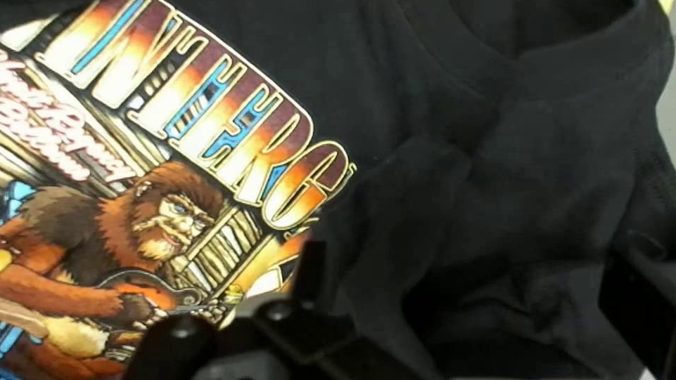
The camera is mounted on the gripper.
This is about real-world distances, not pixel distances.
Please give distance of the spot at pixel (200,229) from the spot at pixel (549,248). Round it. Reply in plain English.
Between the spot at pixel (200,229) and the spot at pixel (549,248), the distance is 17 cm.

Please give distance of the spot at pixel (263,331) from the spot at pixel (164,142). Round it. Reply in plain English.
Between the spot at pixel (263,331) and the spot at pixel (164,142), the distance is 15 cm.

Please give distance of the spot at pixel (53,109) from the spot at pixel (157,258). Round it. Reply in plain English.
Between the spot at pixel (53,109) and the spot at pixel (157,258), the distance is 8 cm.

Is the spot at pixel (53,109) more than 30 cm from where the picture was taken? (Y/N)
N

